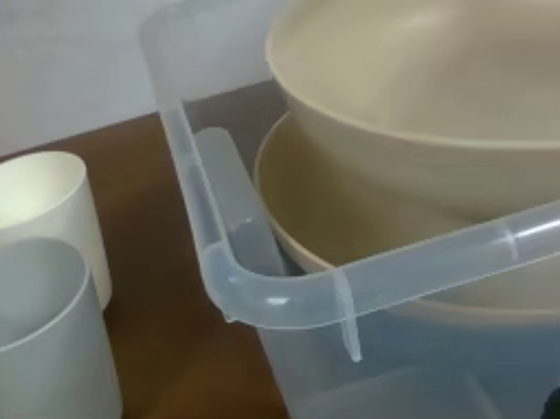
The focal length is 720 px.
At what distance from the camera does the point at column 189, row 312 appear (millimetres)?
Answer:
~388 mm
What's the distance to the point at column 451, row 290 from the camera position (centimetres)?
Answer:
~19.6 cm
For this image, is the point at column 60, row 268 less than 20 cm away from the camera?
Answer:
nope
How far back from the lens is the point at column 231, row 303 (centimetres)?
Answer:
~18.3 cm
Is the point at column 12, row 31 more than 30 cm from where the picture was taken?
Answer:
yep
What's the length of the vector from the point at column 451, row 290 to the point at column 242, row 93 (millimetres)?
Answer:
~239 mm
